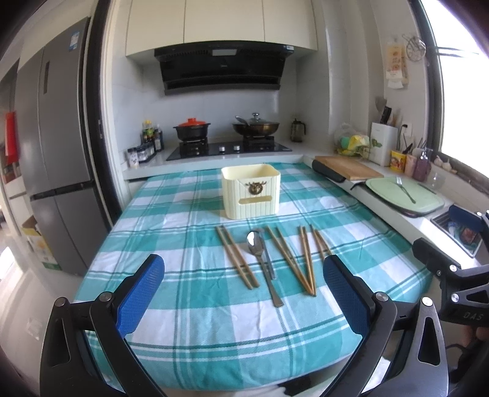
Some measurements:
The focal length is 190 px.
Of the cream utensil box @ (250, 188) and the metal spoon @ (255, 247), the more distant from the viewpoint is the cream utensil box.
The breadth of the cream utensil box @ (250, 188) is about 6.3 inches.
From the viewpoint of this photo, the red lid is 43.1 inches away.
